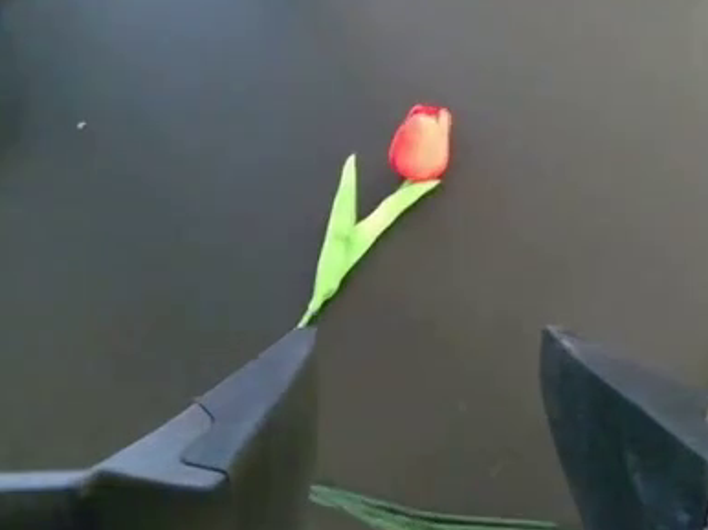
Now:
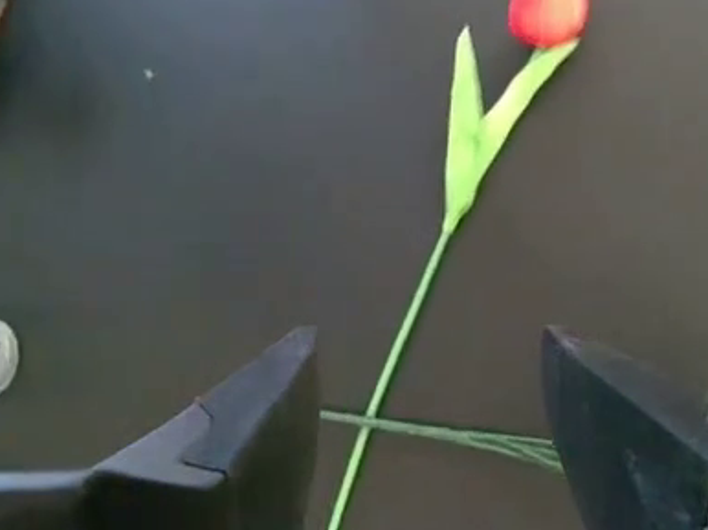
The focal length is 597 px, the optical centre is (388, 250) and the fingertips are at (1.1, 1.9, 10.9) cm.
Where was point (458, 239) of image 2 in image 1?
[321, 318]
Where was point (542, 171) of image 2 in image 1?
[396, 274]
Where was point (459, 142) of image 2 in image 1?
[333, 240]
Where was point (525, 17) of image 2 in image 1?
[400, 157]
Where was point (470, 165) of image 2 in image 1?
[340, 260]
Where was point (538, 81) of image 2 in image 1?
[405, 204]
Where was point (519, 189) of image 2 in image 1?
[380, 284]
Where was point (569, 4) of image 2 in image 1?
[435, 154]
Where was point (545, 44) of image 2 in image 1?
[413, 178]
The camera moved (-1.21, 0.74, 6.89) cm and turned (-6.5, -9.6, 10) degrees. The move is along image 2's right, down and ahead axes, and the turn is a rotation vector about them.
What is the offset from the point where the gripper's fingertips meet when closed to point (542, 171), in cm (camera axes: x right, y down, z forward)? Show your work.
Same point in image 1: (396, 274)
Lens distortion: small
Without the rotation = (396, 274) rotated by (6.5, 9.6, -10) degrees = (495, 196)
Parallax in x = 495 − 542 = -47 px
Pixels from centre = 495 − 388 = 107 px
Depth = (focal length × move right − pixels from centre × move ahead) / parallax = (597 × (-1.21) − 107 × 6.89) / (-47) = (-722.37 − 737.23) / (-47) = -1459.6 / (-47) = 31.1 cm
Right of the camera = (x − centre x) × depth / focal length = (542 − 388) × 31.1 / 597 = 8.0 cm
Down from the camera = (y − centre y) × depth / focal length = (171 − 250) × 31.1 / 597 = -4.1 cm
Offset = (right, down, depth) − fingertips = (8.0, -4.1, 31.1) − (1.1, 1.9, 10.9) = (6.9, -6.0, 20.2) cm
Between the fingers? no
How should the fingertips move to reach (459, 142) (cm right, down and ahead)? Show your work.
Same point in image 1: (333, 240)
Lens distortion: small
Without the rotation = (333, 240) rotated by (6.5, 9.6, -10) degrees = (426, 173)
Parallax in x = 426 − 459 = -33 px
Pixels from centre = 426 − 388 = 38 px
Depth = (focal length × move right − pixels from centre × move ahead) / parallax = (597 × (-1.21) − 38 × 6.89) / (-33) = (-722.37 − 261.82) / (-33) = -984.19 / (-33) = 29.8 cm
Right of the camera = (x − centre x) × depth / focal length = (459 − 388) × 29.8 / 597 = 3.5 cm
Down from the camera = (y − centre y) × depth / focal length = (142 − 250) × 29.8 / 597 = -5.4 cm
Offset = (right, down, depth) − fingertips = (3.5, -5.4, 29.8) − (1.1, 1.9, 10.9) = (2.4, -7.3, 18.9) cm
Between the fingers? no
